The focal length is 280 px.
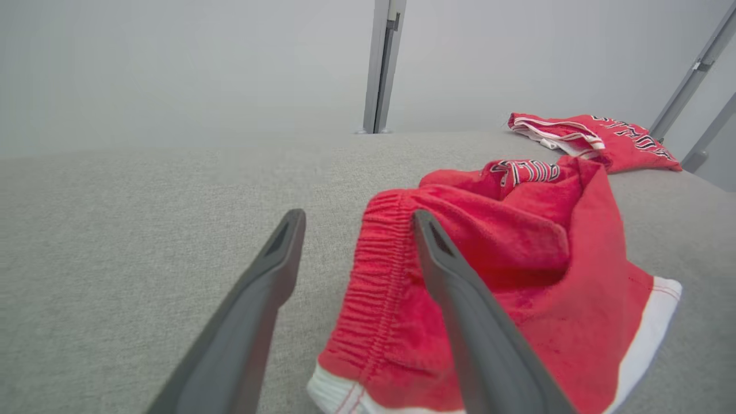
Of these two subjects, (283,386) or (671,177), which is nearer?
(283,386)

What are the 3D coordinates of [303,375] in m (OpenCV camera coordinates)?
(-0.034, 0.098, 0.153)

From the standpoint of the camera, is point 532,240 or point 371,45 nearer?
point 532,240

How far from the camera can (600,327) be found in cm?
13.8

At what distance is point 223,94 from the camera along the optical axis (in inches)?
23.52

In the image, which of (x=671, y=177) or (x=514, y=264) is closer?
(x=514, y=264)

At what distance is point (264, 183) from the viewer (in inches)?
11.37

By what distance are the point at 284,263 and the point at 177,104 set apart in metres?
0.67

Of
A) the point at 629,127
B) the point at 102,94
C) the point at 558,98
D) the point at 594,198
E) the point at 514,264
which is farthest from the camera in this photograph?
the point at 558,98

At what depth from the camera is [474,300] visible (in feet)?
0.22

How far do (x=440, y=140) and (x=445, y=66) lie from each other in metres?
0.37

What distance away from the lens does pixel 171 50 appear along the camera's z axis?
529 mm

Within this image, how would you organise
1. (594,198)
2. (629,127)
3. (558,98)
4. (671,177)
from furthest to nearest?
(558,98) → (629,127) → (671,177) → (594,198)

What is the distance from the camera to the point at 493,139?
43.6 cm

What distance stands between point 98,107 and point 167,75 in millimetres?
161

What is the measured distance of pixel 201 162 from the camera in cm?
31.9

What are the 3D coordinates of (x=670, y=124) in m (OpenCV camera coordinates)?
(1.001, -0.238, 0.882)

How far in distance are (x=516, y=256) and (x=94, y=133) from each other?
0.80 m

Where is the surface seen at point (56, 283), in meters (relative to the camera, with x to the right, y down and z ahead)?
(-0.210, 0.059, 0.180)

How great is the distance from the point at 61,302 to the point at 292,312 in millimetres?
148

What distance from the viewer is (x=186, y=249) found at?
0.694ft

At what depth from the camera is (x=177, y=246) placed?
0.21 m

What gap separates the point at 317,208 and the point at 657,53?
116.4 centimetres
